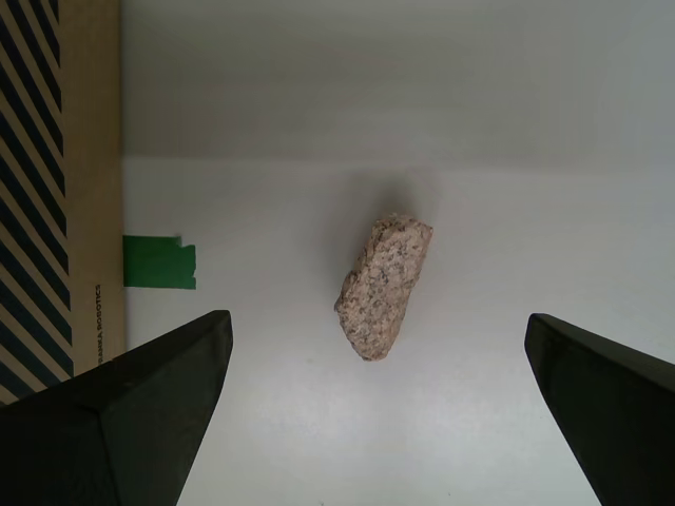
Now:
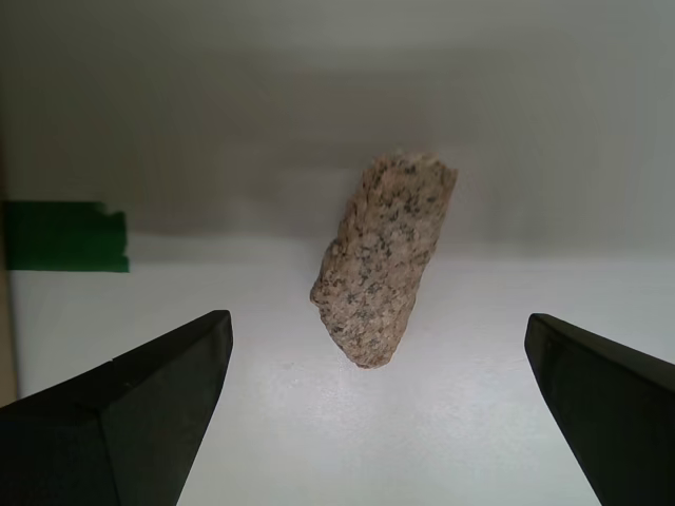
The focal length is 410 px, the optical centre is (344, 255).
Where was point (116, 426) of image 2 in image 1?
on the gripper
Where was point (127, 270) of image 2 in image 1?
[194, 287]
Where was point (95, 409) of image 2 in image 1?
on the gripper
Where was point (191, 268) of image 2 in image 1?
[238, 285]
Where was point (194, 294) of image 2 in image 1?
[239, 304]
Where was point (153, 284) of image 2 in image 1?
[209, 296]
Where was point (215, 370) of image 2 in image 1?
on the gripper
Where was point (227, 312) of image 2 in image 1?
on the gripper
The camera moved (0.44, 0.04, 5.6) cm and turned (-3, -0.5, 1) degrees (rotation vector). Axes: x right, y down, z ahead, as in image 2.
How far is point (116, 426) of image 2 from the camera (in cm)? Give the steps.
Same point in image 1: it moves with the camera, so can't triangulate
Depth: about 6.1 cm
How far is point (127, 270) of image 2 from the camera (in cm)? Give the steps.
Same point in image 1: (194, 287)
Lens distortion: small
With the camera's turn undone = (194, 287) rotated by (3, 0.5, -1) degrees = (199, 268)
Shift in x = 199 - 127 = 72 px
Pixels from centre = 199 - 344 = -145 px
Depth = (focal length * move right - pixels from centre * move ahead) / shift = (410 * 0.44 - (-145) * 5.6) / 72 = (180.4 - (-812)) / 72 = 992.4 / 72 = 13.8 cm
